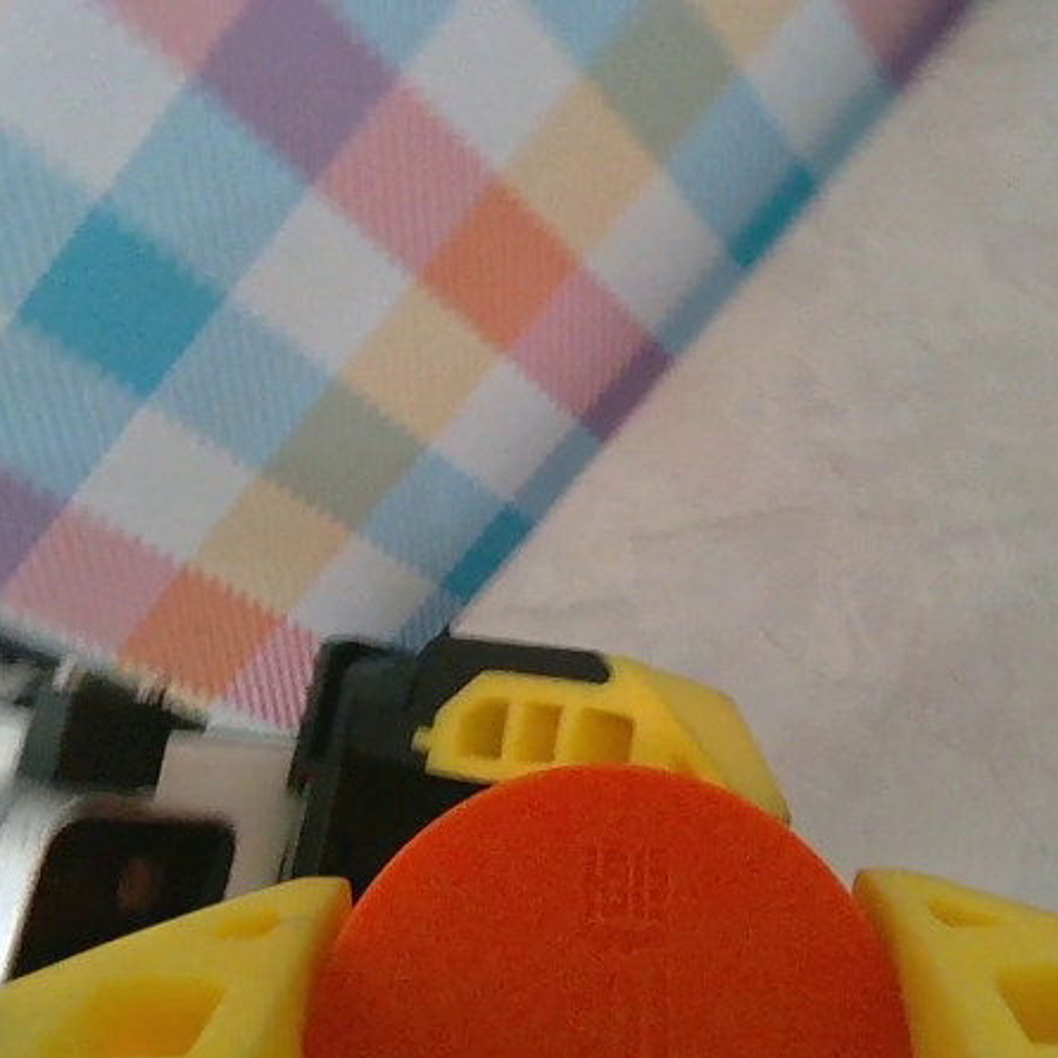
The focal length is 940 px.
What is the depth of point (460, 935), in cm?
7.5
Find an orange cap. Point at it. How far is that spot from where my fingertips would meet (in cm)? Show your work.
Where the fingertips would meet: at (588, 926), depth ≈ 9.3 cm
Orange cap: at (602, 952), depth ≈ 7.5 cm
Forward = object depth - fingertip depth = 7.5 - 9.3 = -1.8 cm
Right of the fingertips ≈ 0.1 cm
Down from the fingertips ≈ -0.5 cm
Distance = sqrt(forward^2 + right^2 + down^2) = sqrt((-1.8)^2 + 0.1^2 + (-0.5)^2) = 1.9 cm
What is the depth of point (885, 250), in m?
0.582
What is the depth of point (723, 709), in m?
0.174
